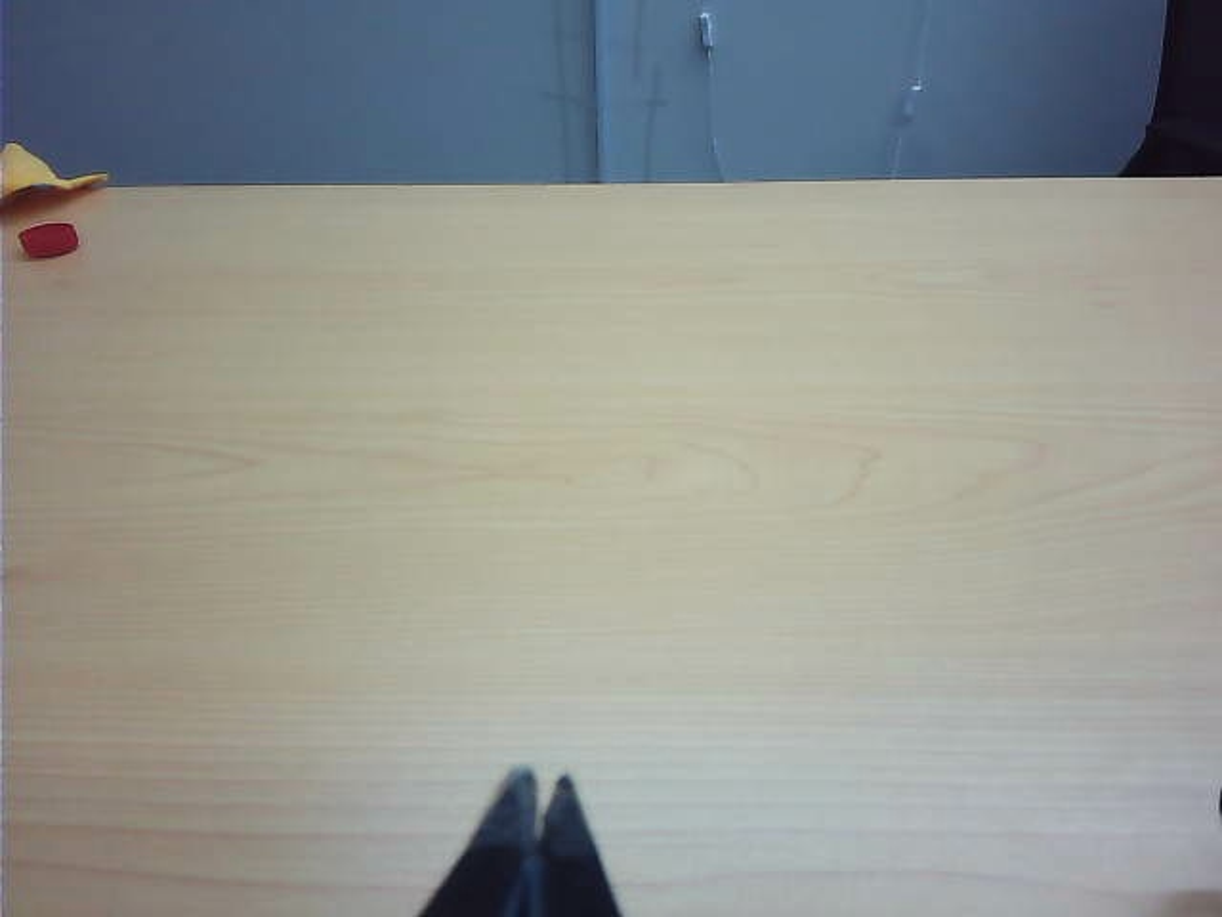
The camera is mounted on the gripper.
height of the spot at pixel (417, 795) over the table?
0 mm.

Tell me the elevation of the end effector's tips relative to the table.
129 mm.

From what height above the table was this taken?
215 mm.

